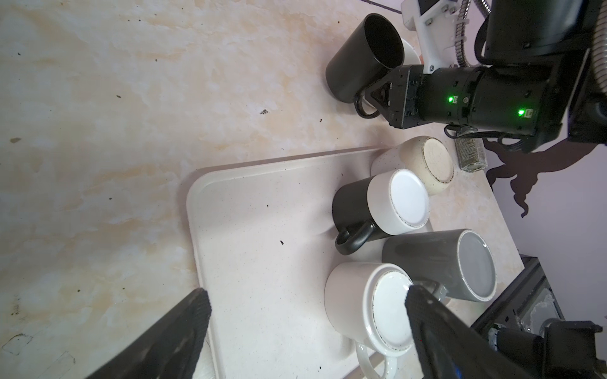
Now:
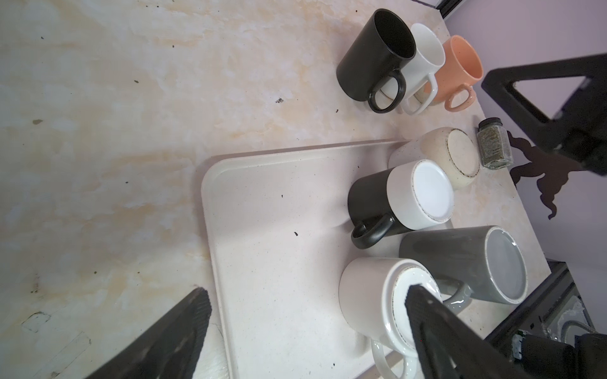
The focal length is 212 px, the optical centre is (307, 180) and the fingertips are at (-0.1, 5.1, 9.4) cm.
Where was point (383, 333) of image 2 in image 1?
[366, 335]
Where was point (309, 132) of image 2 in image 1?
[293, 142]
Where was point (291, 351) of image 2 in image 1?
[279, 358]
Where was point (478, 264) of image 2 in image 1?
[452, 266]
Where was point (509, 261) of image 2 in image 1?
[480, 261]
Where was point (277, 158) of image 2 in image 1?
[262, 169]
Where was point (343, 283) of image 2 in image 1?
[328, 288]
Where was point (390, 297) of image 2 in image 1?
[370, 301]
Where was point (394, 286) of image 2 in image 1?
[374, 290]
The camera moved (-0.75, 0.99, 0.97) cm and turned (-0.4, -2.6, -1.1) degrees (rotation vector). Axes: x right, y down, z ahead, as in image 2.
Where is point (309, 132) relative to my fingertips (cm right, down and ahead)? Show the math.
Match in image 1: (293, 142)
Lens distortion: small
With the camera's turn undone = (293, 142) rotated by (0.4, 2.6, 1.1) degrees = (303, 140)
Disparity in y = 140 - 132 = 8 px, too small to triangulate
Depth by eye: about 31.5 cm
Right of the camera: about 0.3 cm
Down from the camera: about -6.7 cm
From the fingertips = (right, down, depth) - fingertips = (0.3, -6.7, 31.5) - (-0.1, 5.1, 9.4) = (0.4, -11.8, 22.1) cm
Would closing now pinch that exact spot? no
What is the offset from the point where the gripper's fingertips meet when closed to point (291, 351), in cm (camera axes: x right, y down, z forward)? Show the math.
Match in image 1: (279, 358)
Lens distortion: small
With the camera's turn undone = (279, 358) rotated by (0.4, 2.6, 1.1) degrees = (286, 354)
Disparity in x = 286 - 291 = -5 px, too small to triangulate
Depth by eye: about 22.6 cm
Right of the camera: about -1.6 cm
Down from the camera: about 17.2 cm
From the fingertips = (right, down, depth) - fingertips = (-1.6, 17.2, 22.6) - (-0.1, 5.1, 9.4) = (-1.5, 12.1, 13.2) cm
Would closing now pinch that exact spot? no
